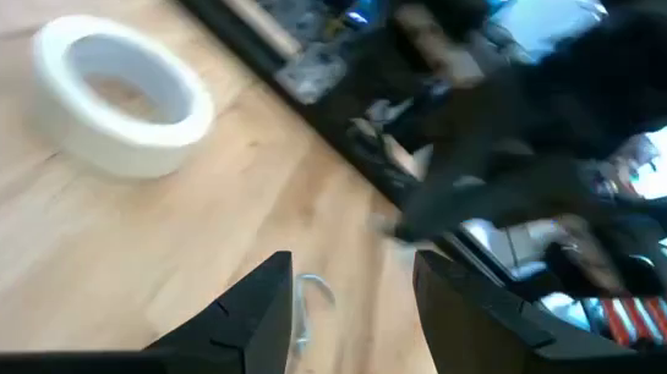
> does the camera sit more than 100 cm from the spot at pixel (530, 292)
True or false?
false
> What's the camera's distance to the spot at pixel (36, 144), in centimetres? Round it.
around 23 cm
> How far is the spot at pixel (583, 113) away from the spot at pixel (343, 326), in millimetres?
around 227 mm
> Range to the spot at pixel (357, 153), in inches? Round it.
around 20 in
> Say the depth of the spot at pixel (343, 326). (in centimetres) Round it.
around 32 cm
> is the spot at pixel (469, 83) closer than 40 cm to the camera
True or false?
true
